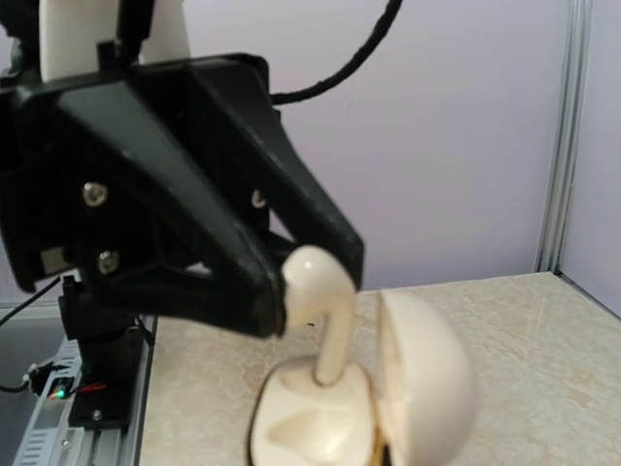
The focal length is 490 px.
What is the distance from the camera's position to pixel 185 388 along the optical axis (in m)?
0.573

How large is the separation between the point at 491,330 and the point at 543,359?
9.3 centimetres

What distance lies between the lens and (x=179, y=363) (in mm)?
622

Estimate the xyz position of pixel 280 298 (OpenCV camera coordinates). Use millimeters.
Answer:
(-5, 12, 94)

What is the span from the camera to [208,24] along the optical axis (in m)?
0.666

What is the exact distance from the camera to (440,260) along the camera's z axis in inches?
34.88

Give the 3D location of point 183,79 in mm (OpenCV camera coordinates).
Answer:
(-36, -46, 141)

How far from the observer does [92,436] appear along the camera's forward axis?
48.7 cm

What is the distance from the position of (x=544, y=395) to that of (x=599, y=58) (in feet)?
1.877

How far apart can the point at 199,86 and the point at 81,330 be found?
0.460m

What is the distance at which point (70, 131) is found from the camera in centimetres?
11.3

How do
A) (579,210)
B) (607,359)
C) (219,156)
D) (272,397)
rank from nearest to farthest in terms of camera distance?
(272,397), (219,156), (607,359), (579,210)

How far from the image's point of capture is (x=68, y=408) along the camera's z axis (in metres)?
0.524

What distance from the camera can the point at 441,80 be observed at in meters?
0.765

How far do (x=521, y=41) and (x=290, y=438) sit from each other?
0.860 meters

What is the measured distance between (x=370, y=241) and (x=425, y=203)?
0.116m

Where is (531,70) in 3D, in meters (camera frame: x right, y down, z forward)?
(0.392, -0.283, 0.792)

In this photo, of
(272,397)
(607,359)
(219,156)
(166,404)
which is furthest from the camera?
(607,359)

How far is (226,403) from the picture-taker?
0.551m

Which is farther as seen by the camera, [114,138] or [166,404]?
[166,404]

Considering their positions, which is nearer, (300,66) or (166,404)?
(166,404)

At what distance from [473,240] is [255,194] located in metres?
0.799

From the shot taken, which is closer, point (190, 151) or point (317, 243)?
point (317, 243)
